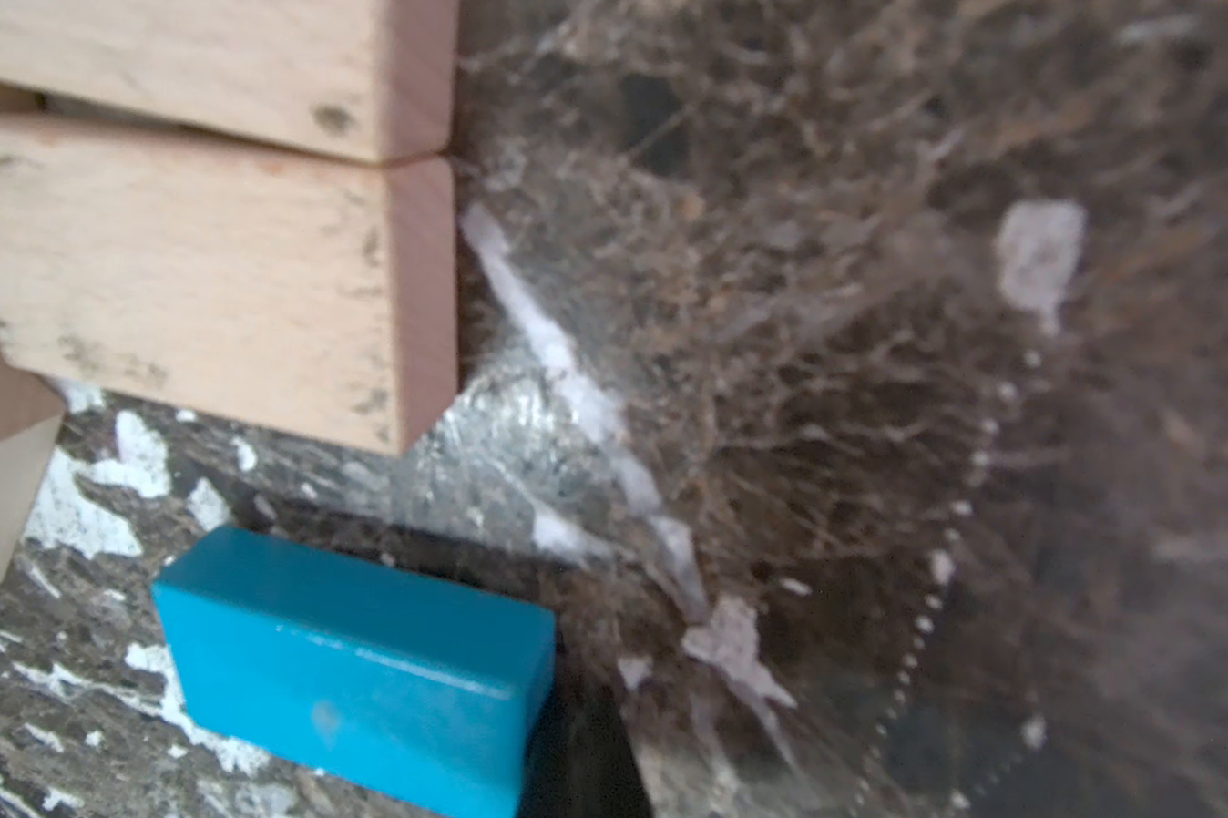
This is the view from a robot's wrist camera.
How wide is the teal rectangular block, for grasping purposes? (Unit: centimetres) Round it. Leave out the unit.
3

